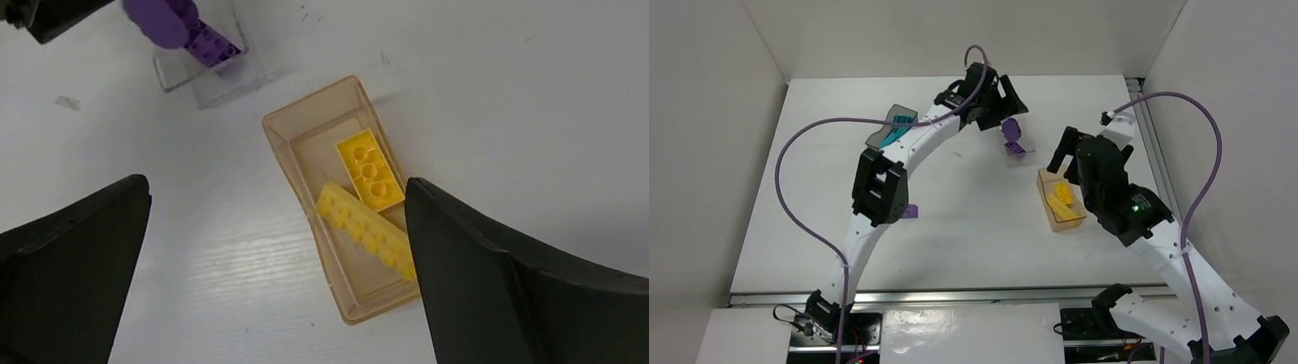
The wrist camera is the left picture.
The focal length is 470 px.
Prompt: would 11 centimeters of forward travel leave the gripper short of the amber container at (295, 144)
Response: Yes.

